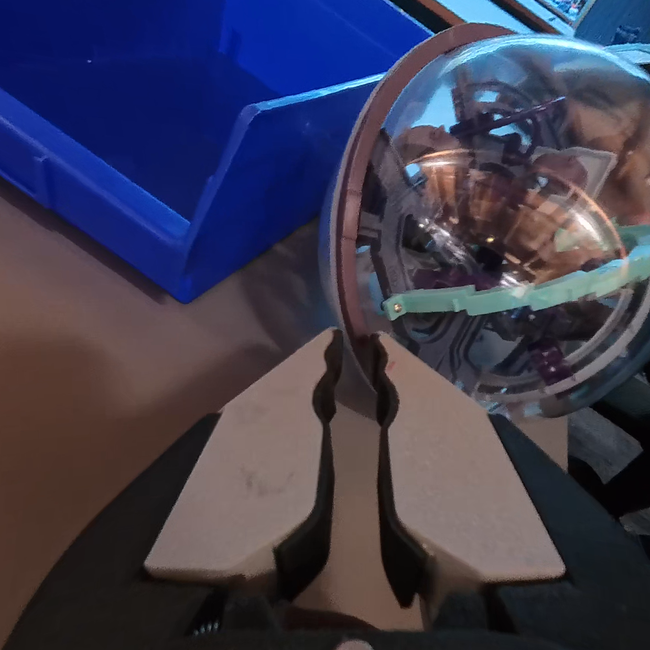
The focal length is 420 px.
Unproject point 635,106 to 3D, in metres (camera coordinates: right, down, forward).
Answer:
(0.101, -0.070, 0.139)

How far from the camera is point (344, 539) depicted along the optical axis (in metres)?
0.161

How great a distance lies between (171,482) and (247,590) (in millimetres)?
26

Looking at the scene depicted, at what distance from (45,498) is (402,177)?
15.5 centimetres

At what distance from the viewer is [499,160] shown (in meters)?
0.139

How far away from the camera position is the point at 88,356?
178mm

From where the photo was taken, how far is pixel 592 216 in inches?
5.27

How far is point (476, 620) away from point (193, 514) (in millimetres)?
48

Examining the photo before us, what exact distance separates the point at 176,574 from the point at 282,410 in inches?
1.58

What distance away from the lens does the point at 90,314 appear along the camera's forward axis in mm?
192

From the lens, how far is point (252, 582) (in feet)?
0.202

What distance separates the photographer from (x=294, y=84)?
0.409 metres

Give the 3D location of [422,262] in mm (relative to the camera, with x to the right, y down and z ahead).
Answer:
(32, -19, 138)

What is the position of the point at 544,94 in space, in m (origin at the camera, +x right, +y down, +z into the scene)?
(0.072, -0.073, 0.141)

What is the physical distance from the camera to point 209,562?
0.063 meters

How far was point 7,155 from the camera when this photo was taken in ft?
0.614
